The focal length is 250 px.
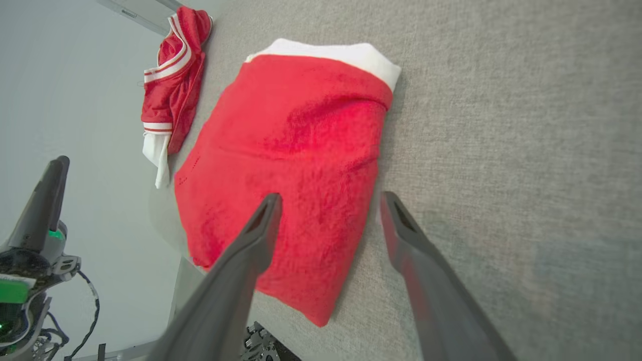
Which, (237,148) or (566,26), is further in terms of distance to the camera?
(237,148)

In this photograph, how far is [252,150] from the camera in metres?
0.16

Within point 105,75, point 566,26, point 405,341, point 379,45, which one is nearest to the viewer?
point 566,26

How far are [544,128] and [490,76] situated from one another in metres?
0.04

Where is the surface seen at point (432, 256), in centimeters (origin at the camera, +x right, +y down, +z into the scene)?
(3.4, 2.3, 7.4)

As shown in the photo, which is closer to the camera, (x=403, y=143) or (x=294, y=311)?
(x=403, y=143)

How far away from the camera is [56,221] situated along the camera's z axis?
0.700ft

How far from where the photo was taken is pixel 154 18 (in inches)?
32.60

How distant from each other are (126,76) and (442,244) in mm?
1046

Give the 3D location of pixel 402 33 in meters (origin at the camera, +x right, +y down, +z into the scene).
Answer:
(0.052, -0.091, 0.152)

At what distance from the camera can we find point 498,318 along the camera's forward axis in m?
0.11

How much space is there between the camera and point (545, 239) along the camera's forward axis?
9.7cm

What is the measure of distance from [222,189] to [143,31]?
98.1cm

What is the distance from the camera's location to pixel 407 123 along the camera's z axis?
141 mm

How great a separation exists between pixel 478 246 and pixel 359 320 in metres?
0.09

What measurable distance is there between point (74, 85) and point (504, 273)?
106.5cm

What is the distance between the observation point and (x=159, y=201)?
17.30 inches

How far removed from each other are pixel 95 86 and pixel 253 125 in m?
0.92

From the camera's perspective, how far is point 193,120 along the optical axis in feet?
1.20

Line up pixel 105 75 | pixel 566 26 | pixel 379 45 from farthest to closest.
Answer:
pixel 105 75 → pixel 379 45 → pixel 566 26

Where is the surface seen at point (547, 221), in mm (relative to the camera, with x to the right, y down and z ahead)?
(93, 17, 97)

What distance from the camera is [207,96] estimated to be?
34.0 centimetres

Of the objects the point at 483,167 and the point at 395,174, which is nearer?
the point at 483,167
